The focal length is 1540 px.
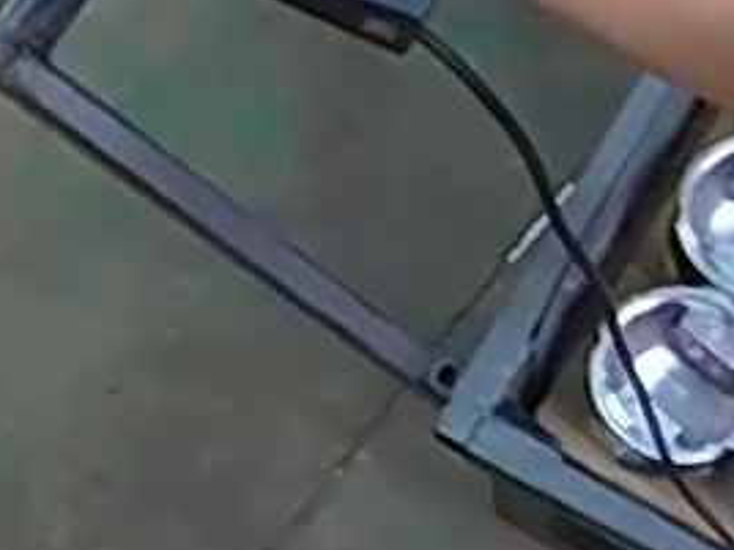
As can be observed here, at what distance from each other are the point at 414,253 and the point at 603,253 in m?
0.607

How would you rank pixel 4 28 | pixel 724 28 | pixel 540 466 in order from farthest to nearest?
pixel 540 466
pixel 4 28
pixel 724 28

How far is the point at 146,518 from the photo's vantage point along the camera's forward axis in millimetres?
1504

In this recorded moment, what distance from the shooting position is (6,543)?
1.498 meters

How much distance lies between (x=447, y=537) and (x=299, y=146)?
38.7 centimetres

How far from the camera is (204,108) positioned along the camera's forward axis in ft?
4.612

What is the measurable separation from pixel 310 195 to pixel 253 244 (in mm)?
641

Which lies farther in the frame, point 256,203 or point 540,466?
point 256,203

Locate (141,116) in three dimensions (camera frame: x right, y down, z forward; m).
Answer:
(-0.203, -0.143, 1.395)

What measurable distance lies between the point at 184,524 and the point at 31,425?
0.594ft

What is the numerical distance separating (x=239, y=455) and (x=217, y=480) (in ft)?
0.105

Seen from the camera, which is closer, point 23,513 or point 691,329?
point 691,329

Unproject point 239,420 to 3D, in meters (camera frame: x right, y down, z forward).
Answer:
(-0.124, 0.142, 1.513)

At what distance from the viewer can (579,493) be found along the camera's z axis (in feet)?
2.681

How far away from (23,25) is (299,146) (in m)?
0.717

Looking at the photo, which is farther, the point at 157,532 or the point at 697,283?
the point at 157,532

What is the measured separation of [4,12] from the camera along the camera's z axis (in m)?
0.727

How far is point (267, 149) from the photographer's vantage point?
142.8 cm

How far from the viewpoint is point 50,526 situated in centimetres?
150.2

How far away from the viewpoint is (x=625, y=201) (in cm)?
87.2

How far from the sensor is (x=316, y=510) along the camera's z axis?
147.2 centimetres

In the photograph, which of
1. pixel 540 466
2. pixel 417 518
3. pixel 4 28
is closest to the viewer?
pixel 4 28

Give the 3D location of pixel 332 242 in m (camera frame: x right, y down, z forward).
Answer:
(-0.032, -0.031, 1.468)
